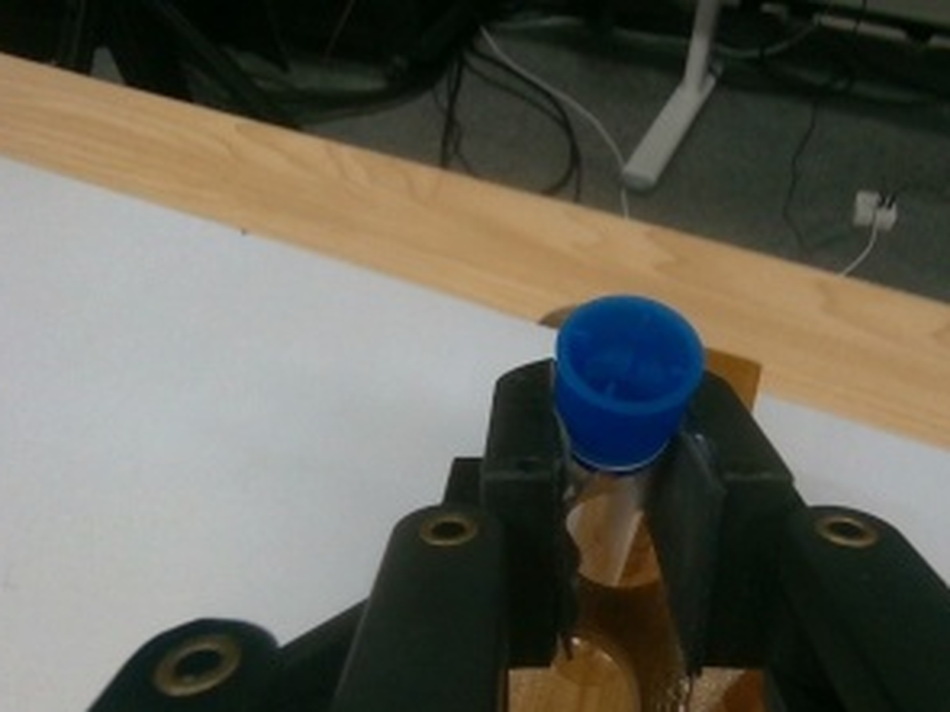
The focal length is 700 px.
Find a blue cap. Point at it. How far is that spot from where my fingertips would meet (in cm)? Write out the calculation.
Where the fingertips would meet: pixel (591, 426), depth ~ 11.2 cm
Blue cap: pixel (629, 349), depth ~ 8.7 cm
Ahead = object depth - fingertip depth = 8.7 - 11.2 = -2.5 cm
Right of the fingertips ~ 0.3 cm
Down from the fingertips ~ -1.1 cm
Straight-line distance = sqrt(ahead**2 + right**2 + down**2) = sqrt((-2.5)**2 + 0.3**2 + (-1.1)**2) = 2.7 cm
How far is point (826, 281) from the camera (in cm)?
31.1
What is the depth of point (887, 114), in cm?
153.5
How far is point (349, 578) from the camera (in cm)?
20.2
